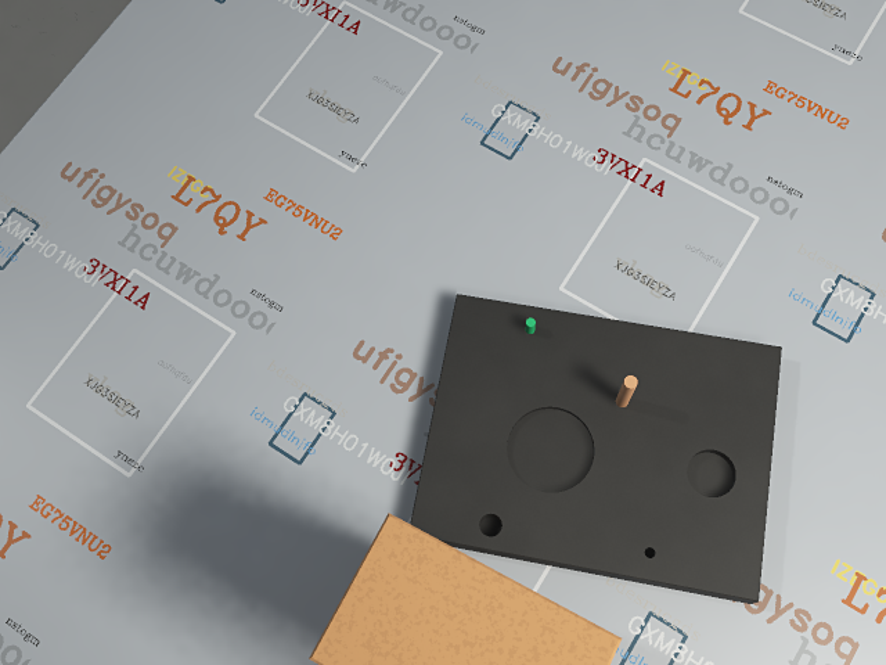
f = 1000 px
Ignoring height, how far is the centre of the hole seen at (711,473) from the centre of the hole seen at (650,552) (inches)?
2
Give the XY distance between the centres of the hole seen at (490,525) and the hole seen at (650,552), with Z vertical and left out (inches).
3
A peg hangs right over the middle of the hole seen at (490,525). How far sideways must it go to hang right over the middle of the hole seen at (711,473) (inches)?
4
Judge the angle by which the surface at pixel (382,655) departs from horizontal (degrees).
0
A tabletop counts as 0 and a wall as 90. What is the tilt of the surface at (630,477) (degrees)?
0
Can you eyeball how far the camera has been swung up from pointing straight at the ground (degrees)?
19
